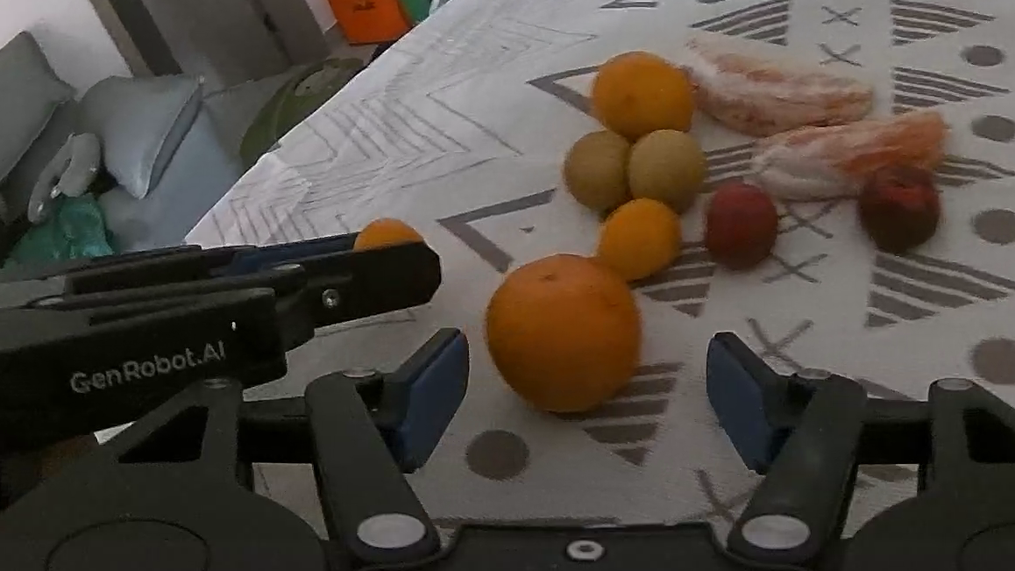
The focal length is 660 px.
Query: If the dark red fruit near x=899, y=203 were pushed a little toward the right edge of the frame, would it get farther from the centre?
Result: Yes.
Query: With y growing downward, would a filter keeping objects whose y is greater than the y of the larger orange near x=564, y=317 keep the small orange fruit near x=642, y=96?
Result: No.
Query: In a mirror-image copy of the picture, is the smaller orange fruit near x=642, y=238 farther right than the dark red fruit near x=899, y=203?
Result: Yes.
